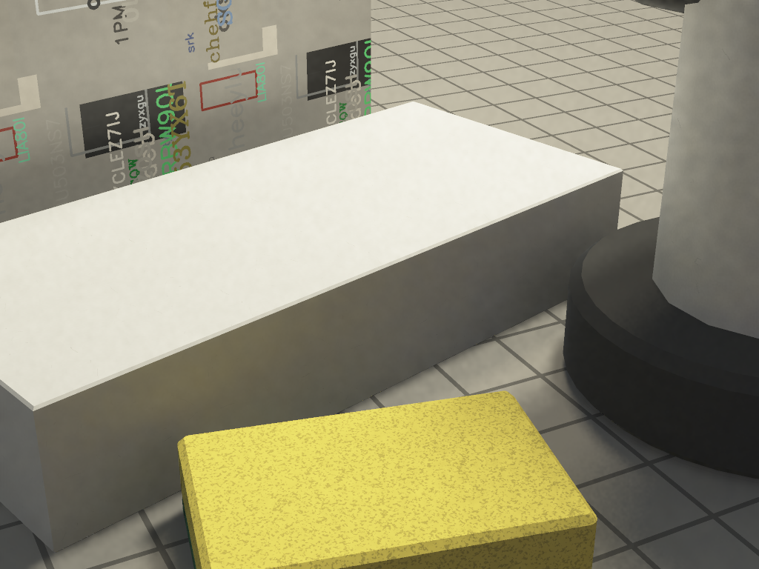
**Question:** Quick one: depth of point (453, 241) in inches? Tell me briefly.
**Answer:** It's 15.9 in away.

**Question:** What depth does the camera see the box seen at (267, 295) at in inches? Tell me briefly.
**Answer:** 14.3 in, roughly.

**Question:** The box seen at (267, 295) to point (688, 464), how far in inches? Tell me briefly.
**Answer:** Somewhere around 5.5 in.

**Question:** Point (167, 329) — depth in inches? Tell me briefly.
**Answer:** Close to 13.5 in.

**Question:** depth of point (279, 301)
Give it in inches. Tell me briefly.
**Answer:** Somewhere near 14.1 in.

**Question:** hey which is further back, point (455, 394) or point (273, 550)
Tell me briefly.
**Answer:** Point (455, 394) is the more distant one.

